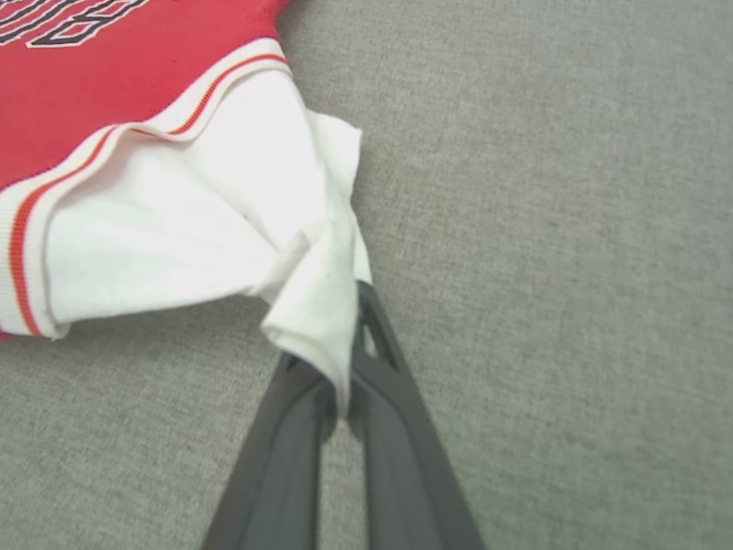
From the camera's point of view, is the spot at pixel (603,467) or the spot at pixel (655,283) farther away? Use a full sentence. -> From the camera's viewpoint, the farther of the spot at pixel (655,283) and the spot at pixel (603,467) is the spot at pixel (655,283).
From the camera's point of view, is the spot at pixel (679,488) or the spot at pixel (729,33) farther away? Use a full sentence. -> From the camera's viewpoint, the farther of the spot at pixel (729,33) and the spot at pixel (679,488) is the spot at pixel (729,33).
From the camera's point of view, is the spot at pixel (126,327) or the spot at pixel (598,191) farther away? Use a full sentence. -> From the camera's viewpoint, the farther of the spot at pixel (598,191) and the spot at pixel (126,327) is the spot at pixel (598,191).
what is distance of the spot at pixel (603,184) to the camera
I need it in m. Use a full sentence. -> The spot at pixel (603,184) is at a depth of 0.181 m.
